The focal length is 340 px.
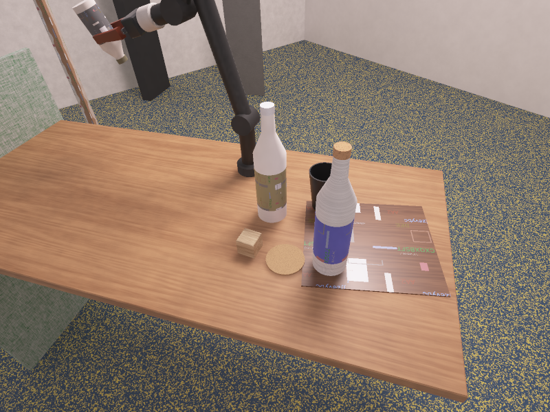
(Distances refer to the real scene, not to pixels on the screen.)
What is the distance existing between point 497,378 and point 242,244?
1.240 m

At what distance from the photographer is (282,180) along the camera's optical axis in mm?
796

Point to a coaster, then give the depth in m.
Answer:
[284,259], 0.767 m

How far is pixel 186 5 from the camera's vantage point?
76.1 cm

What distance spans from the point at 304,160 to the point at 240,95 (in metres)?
0.305

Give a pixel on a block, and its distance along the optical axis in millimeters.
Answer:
[249, 243], 758 millimeters

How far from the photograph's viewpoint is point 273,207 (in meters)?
0.832

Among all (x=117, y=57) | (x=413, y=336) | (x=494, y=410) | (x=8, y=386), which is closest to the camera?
(x=413, y=336)

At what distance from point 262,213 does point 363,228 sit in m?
0.252

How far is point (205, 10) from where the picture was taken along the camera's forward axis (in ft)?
2.482

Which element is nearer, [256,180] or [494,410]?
[256,180]

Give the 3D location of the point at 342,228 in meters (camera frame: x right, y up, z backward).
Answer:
(0.127, -0.042, -0.640)

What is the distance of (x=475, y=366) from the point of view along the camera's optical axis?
136.0 cm

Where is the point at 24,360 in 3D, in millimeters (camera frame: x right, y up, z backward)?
(-1004, -621, -1362)

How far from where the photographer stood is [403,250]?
783mm

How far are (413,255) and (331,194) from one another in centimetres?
30.1

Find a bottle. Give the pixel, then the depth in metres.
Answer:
(270, 169), 0.757 metres

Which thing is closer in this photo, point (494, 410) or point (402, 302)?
point (402, 302)

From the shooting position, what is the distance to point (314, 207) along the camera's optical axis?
891 millimetres

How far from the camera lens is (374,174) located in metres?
1.009
